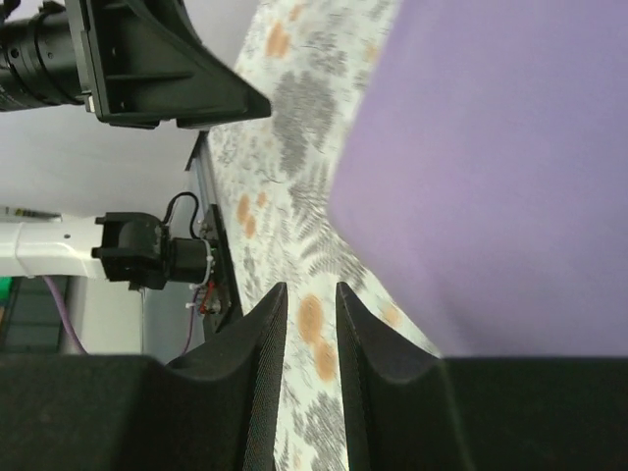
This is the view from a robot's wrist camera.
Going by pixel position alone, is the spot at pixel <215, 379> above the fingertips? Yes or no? No
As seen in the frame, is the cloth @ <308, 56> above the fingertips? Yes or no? Yes
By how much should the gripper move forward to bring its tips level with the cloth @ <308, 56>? 32.2 cm
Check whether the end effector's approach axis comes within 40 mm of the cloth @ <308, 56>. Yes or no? No
